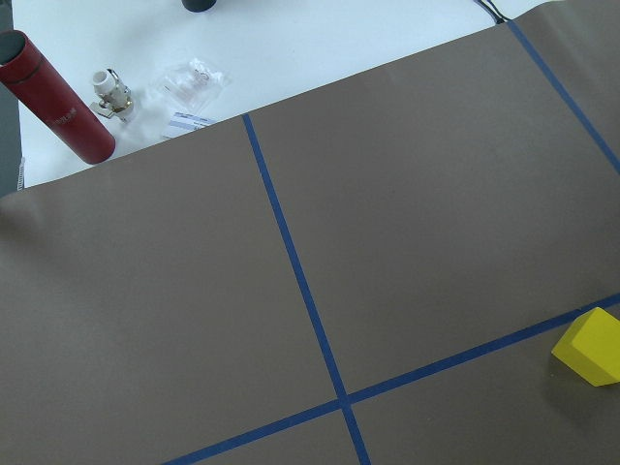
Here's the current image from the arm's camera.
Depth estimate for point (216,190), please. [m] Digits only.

0.542

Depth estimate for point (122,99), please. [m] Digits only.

0.668

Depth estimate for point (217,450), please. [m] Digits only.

0.426

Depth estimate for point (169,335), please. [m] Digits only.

0.477

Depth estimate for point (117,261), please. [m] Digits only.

0.519

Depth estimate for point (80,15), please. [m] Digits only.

0.800

